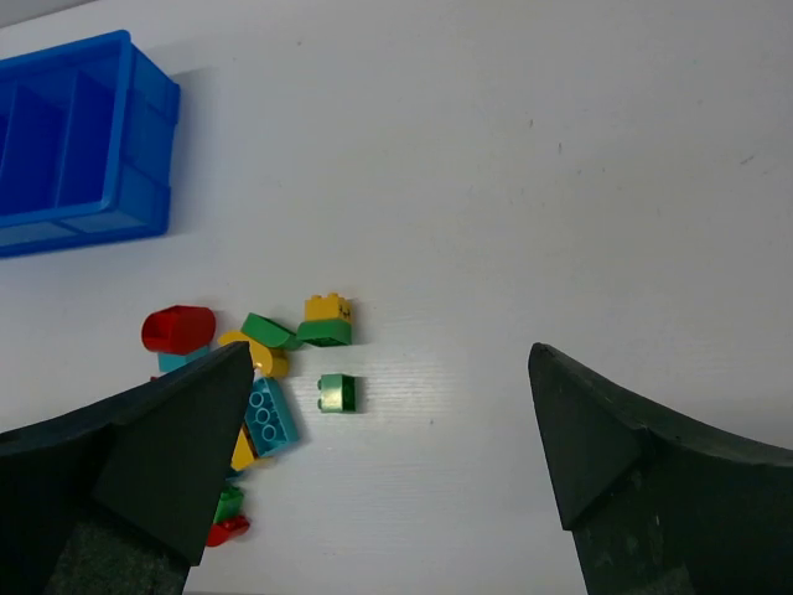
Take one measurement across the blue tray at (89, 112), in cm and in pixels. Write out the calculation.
Actual size ~ 21.1 cm
Opposite edges: (89, 39), (89, 243)
Size in pixels = 243 - 39 = 204 px
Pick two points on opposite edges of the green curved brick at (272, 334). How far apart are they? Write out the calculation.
Actual size ~ 5.2 cm
Opposite edges: (246, 321), (298, 347)
Size in pixels = sqrt((298 - 246)**2 + (347 - 321)**2) = 58 px
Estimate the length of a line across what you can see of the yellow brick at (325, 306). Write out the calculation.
Actual size ~ 4.1 cm
Opposite edges: (305, 305), (351, 308)
Size in pixels = sqrt((351 - 305)**2 + (308 - 305)**2) = 46 px
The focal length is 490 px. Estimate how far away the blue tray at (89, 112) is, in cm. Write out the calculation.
Depth = focal length * actual size / size in pixels = 490 * 21.1 / 204 = 50.7 cm
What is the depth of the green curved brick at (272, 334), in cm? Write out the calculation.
Depth = focal length * actual size / size in pixels = 490 * 5.2 / 58 = 43.9 cm
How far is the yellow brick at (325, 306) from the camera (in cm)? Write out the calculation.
Depth = focal length * actual size / size in pixels = 490 * 4.1 / 46 = 43.7 cm
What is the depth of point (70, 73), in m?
0.53
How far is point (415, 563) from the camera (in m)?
0.39
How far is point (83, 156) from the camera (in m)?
0.52
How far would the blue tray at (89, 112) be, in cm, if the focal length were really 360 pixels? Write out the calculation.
Depth = focal length * actual size / size in pixels = 360 * 21.1 / 204 = 37.2 cm
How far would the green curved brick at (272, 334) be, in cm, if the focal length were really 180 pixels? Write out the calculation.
Depth = focal length * actual size / size in pixels = 180 * 5.2 / 58 = 16.1 cm
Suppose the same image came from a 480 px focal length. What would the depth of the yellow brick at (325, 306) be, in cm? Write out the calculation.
Depth = focal length * actual size / size in pixels = 480 * 4.1 / 46 = 42.8 cm
